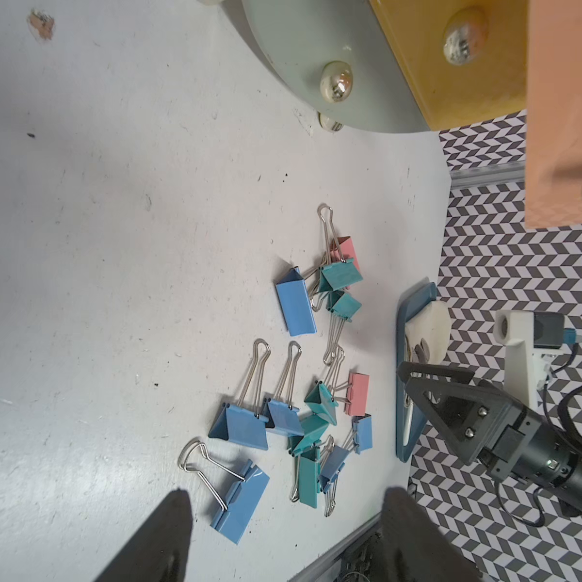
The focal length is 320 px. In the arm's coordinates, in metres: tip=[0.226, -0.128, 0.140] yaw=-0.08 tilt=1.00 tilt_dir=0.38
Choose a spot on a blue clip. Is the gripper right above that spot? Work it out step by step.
Blue clip: at (232, 518)
Spot straight below the gripper: (75, 402)
Error right in the picture ≈ 0.105 m
Error up in the picture ≈ -0.116 m
Picture right, in the arm's axes = (cos(yaw), sin(yaw)) = (cos(-0.08), sin(-0.08)) = (0.997, -0.080)
Picture up, in the arm's axes = (-sin(yaw), cos(yaw)) = (0.080, 0.997)
Move = error right · picture right + error up · picture up = 0.105 · (0.997, -0.080) + (-0.116) · (0.080, 0.997) = (0.095, -0.124) m
New position = tip + move = (0.226, -0.128) + (0.095, -0.124) = (0.321, -0.252) m
Length of the move = √(0.095² + (-0.124)²) = 0.156 m
Lined up (within 0.02 m)? 0.156 ≥ 0.02, so no
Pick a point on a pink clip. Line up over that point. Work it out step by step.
Pink clip: at (358, 380)
Spot straight below the gripper: (75, 402)
Error right in the picture ≈ 0.346 m
Error up in the picture ≈ -0.069 m, ignoring height (the point only appears above the landing spot because of the viewpoint)
Picture right, in the arm's axes = (cos(yaw), sin(yaw)) = (cos(-0.08), sin(-0.08)) = (0.997, -0.080)
Picture up, in the arm's axes = (-sin(yaw), cos(yaw)) = (0.080, 0.997)
Move = error right · picture right + error up · picture up = 0.346 · (0.997, -0.080) + (-0.069) · (0.080, 0.997) = (0.339, -0.096) m
New position = tip + move = (0.226, -0.128) + (0.339, -0.096) = (0.565, -0.224) m
Length of the move = √(0.339² + (-0.096)²) = 0.352 m
Lined up before moving (within 0.02 m)? 0.352 ≥ 0.02, so no
